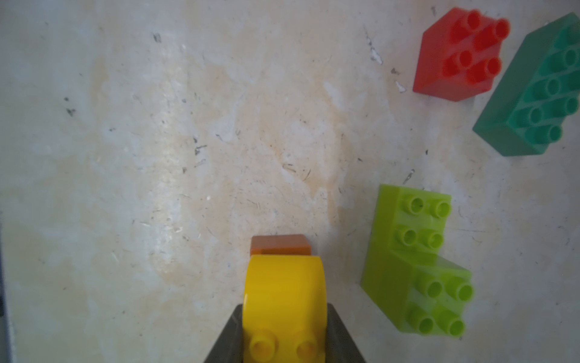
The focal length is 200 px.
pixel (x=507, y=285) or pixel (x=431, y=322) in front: Pixel (x=431, y=322).
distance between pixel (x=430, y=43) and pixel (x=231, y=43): 108 mm.
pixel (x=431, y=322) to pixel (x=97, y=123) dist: 187 mm.
